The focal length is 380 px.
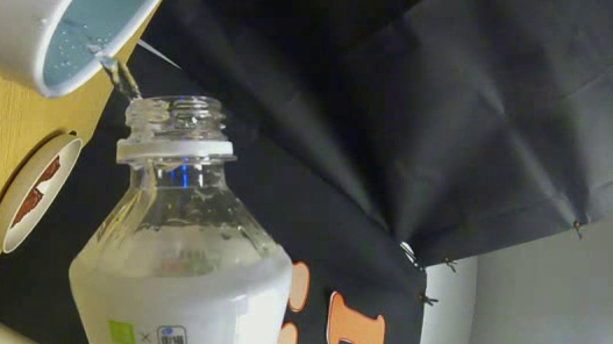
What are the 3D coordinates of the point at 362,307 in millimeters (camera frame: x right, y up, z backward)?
(192, -462, -1110)

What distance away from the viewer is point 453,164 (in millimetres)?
1213

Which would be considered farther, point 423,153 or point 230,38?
point 423,153

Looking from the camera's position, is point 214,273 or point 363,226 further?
point 363,226

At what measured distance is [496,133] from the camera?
43.14 inches

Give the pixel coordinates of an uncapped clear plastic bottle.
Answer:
(182, 324)

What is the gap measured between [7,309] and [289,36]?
3.064 feet

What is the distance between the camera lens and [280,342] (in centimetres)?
78.2

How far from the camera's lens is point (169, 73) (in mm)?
999

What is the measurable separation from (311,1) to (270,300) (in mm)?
948

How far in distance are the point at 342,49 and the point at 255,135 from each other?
0.394 metres

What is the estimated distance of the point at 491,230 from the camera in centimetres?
143.7

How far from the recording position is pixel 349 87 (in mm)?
1046

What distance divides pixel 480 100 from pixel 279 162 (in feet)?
2.144

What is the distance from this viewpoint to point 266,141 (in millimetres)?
1153

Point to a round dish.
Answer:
(35,193)

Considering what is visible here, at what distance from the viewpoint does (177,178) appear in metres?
0.088

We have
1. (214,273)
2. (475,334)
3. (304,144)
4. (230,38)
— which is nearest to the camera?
(214,273)

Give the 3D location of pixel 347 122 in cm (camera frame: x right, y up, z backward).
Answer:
(12.5, 16.8, -112.5)
